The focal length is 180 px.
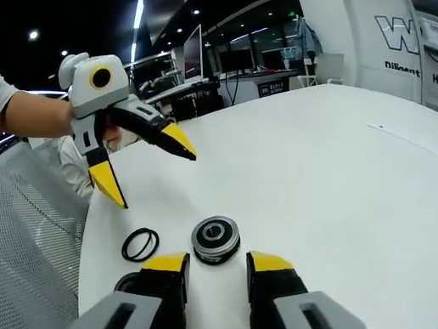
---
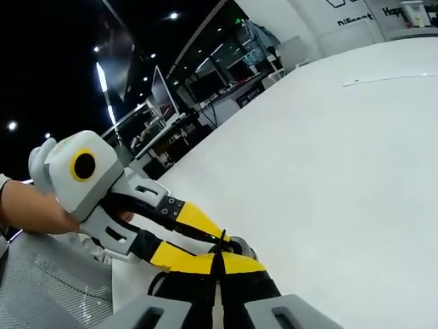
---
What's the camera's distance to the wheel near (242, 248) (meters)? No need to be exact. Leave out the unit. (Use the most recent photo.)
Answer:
0.13
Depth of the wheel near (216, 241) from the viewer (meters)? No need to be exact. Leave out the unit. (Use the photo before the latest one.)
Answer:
0.14
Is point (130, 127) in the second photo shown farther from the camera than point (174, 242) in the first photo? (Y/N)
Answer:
Y
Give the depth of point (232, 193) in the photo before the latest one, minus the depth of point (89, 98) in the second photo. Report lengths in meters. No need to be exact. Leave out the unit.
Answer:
-2.63
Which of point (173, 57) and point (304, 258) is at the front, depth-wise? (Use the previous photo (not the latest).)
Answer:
point (304, 258)
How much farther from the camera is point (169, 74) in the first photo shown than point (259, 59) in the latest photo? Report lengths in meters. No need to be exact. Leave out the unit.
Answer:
1.30
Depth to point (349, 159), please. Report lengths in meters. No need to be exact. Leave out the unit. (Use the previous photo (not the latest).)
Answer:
0.22
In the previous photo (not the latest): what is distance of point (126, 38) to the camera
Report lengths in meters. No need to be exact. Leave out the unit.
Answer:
2.83
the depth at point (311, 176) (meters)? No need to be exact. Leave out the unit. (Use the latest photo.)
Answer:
0.17
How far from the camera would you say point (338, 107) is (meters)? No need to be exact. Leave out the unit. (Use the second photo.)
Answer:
0.25
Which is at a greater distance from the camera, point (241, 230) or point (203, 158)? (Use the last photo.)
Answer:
point (203, 158)
